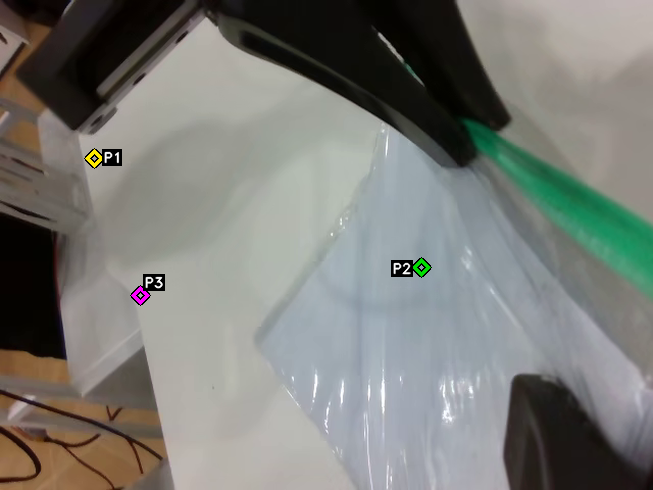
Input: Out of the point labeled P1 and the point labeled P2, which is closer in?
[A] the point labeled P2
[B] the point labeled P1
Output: A
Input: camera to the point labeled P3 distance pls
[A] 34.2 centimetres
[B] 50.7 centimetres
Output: B
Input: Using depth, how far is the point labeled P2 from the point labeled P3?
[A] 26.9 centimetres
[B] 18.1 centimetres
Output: A
